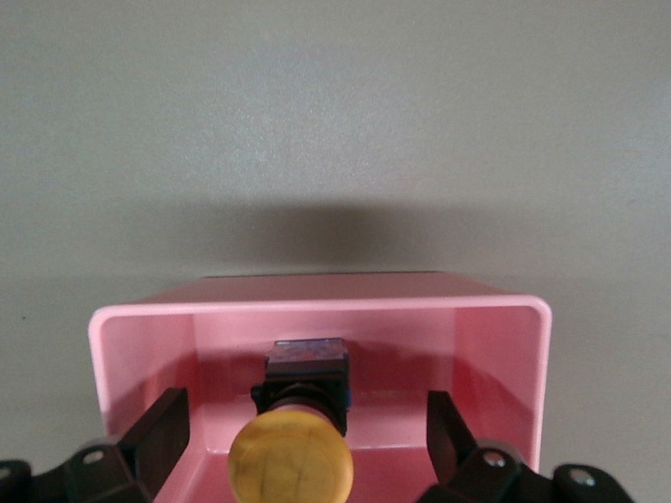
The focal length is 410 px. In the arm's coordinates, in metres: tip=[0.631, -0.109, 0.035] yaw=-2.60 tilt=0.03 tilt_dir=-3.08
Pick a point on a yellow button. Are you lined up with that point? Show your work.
Yellow button: at (291, 462)
Spot straight below the gripper: (311, 400)
Offset right in the picture ≈ -0.005 m
Offset up in the picture ≈ 0.004 m
Picture right, in the arm's axes = (cos(yaw), sin(yaw)) = (cos(-2.60), sin(-2.60)) = (-0.857, -0.516)
Picture up, in the arm's axes = (-sin(yaw), cos(yaw)) = (0.516, -0.857)
Move = offset right * picture right + offset up * picture up = -0.005 * (-0.857, -0.516) + 0.004 * (0.516, -0.857) = (0.006, -0.001) m
New position = tip + move = (0.631, -0.109) + (0.006, -0.001) = (0.637, -0.110) m
Distance to move = sqrt(0.006^2 + (-0.001)^2) = 0.006 m
Lined up (within 0.02 m)? 0.006 < 0.02, so yes
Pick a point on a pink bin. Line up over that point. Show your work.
Pink bin: at (316, 307)
Spot straight below the gripper: (311, 400)
Offset right in the picture ≈ 0.004 m
Offset up in the picture ≈ 0.047 m
Picture right, in the arm's axes = (cos(yaw), sin(yaw)) = (cos(-2.60), sin(-2.60)) = (-0.857, -0.516)
Picture up, in the arm's axes = (-sin(yaw), cos(yaw)) = (0.516, -0.857)
Move = offset right * picture right + offset up * picture up = 0.004 * (-0.857, -0.516) + 0.047 * (0.516, -0.857) = (0.021, -0.042) m
New position = tip + move = (0.631, -0.109) + (0.021, -0.042) = (0.652, -0.151) m
Distance to move = sqrt(0.021^2 + (-0.042)^2) = 0.047 m
Already lined up (within 0.02 m)? 0.047 >= 0.02, so no
